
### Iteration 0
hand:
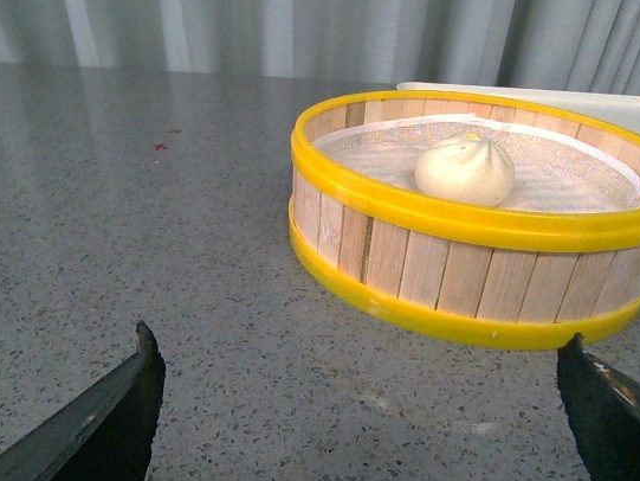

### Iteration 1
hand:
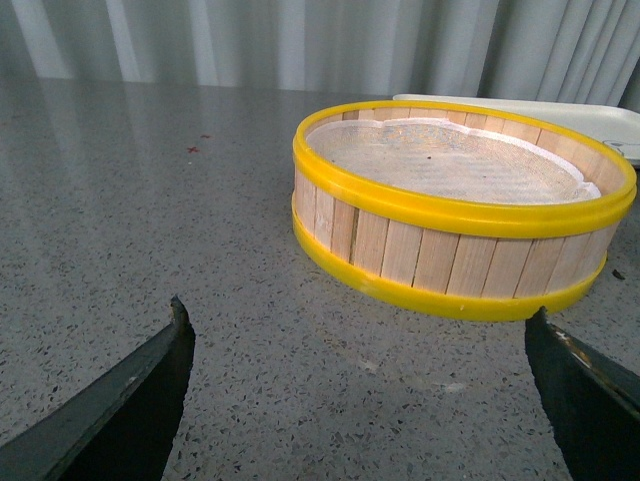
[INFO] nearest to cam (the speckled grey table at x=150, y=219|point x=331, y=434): point x=331, y=434
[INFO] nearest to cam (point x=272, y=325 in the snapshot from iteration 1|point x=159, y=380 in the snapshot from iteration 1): point x=159, y=380 in the snapshot from iteration 1
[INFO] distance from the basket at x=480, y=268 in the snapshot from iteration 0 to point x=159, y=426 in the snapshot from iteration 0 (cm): 14.2
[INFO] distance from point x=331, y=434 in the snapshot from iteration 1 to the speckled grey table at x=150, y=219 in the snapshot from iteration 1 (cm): 21.3
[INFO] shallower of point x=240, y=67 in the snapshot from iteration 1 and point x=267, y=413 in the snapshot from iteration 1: point x=267, y=413 in the snapshot from iteration 1
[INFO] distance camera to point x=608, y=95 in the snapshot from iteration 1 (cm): 70.0
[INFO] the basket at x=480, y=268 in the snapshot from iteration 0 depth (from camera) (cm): 19.9
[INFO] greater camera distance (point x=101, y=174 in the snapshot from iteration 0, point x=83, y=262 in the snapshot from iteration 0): point x=101, y=174 in the snapshot from iteration 0
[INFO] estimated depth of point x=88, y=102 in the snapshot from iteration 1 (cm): 60.0
